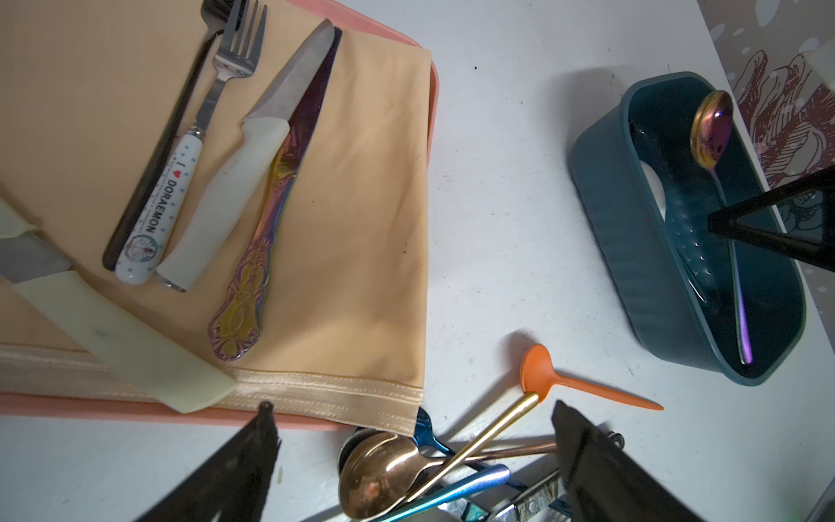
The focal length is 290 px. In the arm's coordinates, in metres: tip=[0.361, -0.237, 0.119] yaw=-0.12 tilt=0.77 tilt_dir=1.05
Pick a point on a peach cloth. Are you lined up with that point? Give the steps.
Peach cloth: at (100, 64)
Spot straight below the gripper: (364, 378)
Offset right in the picture ≈ -0.156 m
Offset up in the picture ≈ 0.167 m
Picture right, in the arm's axes = (cos(yaw), sin(yaw)) = (cos(-0.12), sin(-0.12)) = (0.993, -0.120)
Picture up, in the arm's axes = (-sin(yaw), cos(yaw)) = (0.120, 0.993)
Move = offset right × picture right + offset up × picture up = -0.156 × (0.993, -0.120) + 0.167 × (0.120, 0.993) = (-0.135, 0.185) m
New position = tip + move = (0.361, -0.237) + (-0.135, 0.185) = (0.226, -0.052) m
Distance to move = √((-0.135)² + 0.185²) = 0.229 m
Lined up (within 0.02 m)? 0.229 ≥ 0.02, so no
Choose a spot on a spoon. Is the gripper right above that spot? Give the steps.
Spoon: at (711, 129)
Spot straight below the gripper: (364, 378)
Offset right in the picture ≈ 0.264 m
Offset up in the picture ≈ 0.175 m
Picture right, in the arm's axes = (cos(yaw), sin(yaw)) = (cos(-0.12), sin(-0.12)) = (0.993, -0.120)
Picture up, in the arm's axes = (-sin(yaw), cos(yaw)) = (0.120, 0.993)
Move = offset right × picture right + offset up × picture up = 0.264 × (0.993, -0.120) + 0.175 × (0.120, 0.993) = (0.283, 0.142) m
New position = tip + move = (0.361, -0.237) + (0.283, 0.142) = (0.644, -0.095) m
Distance to move = √(0.283² + 0.142²) = 0.317 m
Lined up (within 0.02 m)? 0.317 ≥ 0.02, so no
